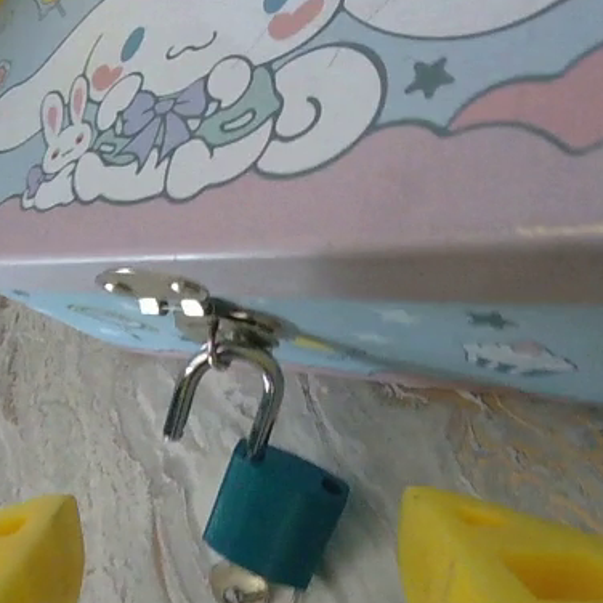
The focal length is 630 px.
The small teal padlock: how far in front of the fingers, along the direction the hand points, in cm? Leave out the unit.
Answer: 2.0
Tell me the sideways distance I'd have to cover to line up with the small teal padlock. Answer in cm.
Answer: right: 0.8
